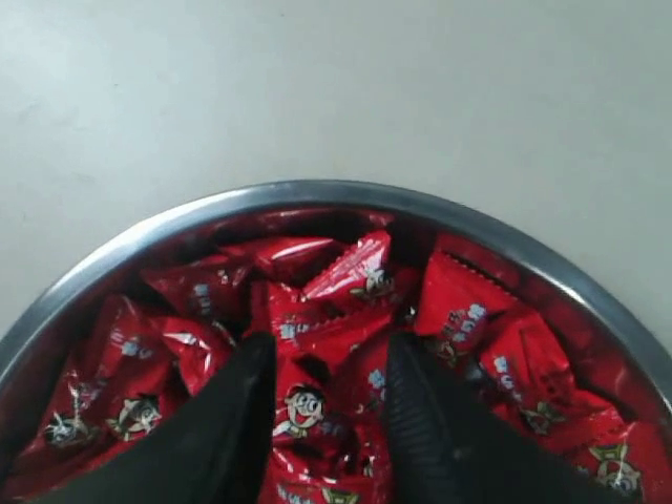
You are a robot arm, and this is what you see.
Measured from the camera, the closer of the spot at (319, 485) and the spot at (599, 122) is the spot at (319, 485).
Measured from the camera, the closer of the spot at (140, 95) and the spot at (404, 307) is the spot at (404, 307).
The spot at (79, 355) lies at roughly 164 mm from the camera.
The spot at (40, 436) lies at roughly 163 mm from the camera.
